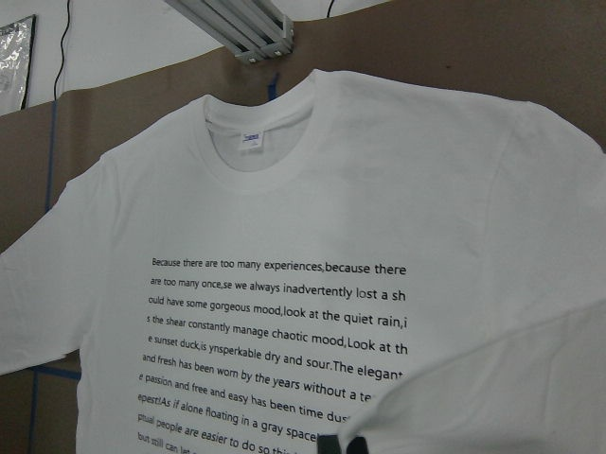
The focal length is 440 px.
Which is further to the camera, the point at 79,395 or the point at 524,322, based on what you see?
the point at 79,395

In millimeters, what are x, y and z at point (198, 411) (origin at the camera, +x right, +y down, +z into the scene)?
(-115, 202, 474)

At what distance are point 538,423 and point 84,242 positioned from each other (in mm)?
562

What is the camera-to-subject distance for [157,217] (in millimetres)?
540

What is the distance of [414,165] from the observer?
1.300ft

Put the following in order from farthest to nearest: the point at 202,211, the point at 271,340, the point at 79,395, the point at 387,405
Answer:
1. the point at 79,395
2. the point at 202,211
3. the point at 271,340
4. the point at 387,405

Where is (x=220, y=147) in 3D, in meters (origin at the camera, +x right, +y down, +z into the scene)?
(-0.098, -0.091, 0.508)

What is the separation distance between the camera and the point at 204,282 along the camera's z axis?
49.2cm

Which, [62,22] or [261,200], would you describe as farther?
[62,22]

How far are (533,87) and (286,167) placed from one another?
23.7 centimetres

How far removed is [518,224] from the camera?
0.350m

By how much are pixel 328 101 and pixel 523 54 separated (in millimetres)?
179

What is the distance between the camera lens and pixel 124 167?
58.0 cm

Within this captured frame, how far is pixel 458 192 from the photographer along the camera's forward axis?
1.230 feet

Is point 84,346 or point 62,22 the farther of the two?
point 62,22

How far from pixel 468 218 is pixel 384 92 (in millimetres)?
145

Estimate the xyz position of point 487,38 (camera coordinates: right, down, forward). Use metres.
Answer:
(0.159, -0.163, 0.379)

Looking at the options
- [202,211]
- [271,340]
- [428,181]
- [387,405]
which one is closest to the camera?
[387,405]

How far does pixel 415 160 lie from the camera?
0.397 m

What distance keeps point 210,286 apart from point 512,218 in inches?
12.27

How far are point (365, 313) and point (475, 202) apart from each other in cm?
13.6

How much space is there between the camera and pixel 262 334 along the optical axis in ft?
1.467

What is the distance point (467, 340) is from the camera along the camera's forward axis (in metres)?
0.357
